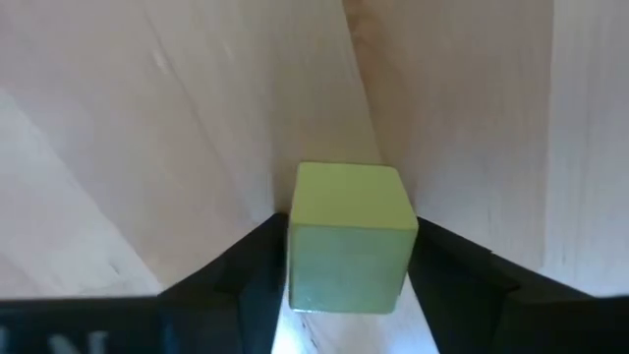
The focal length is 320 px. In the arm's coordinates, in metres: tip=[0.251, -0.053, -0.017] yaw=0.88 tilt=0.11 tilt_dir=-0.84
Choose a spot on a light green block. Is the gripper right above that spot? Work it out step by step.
Light green block: pixel (349, 236)
Spot straight below the gripper: (346, 230)
Offset right in the image ~ -0.001 m
Offset up in the image ~ 0.017 m
Image right, in the arm's axes = (cos(yaw), sin(yaw)) = (cos(0.88), sin(0.88)) = (0.637, 0.771)
Image up, in the arm's axes = (-sin(yaw), cos(yaw)) = (-0.771, 0.637)
Move = offset right * image right + offset up * image up = -0.001 * (0.637, 0.771) + 0.017 * (-0.771, 0.637) = (-0.014, 0.010) m
Target = tip + move = (0.251, -0.053) + (-0.014, 0.010) = (0.237, -0.043) m
Length of the move = sqrt((-0.014)**2 + 0.010**2) = 0.017 m
Lined up (within 0.02 m)? 0.017 < 0.02, so yes
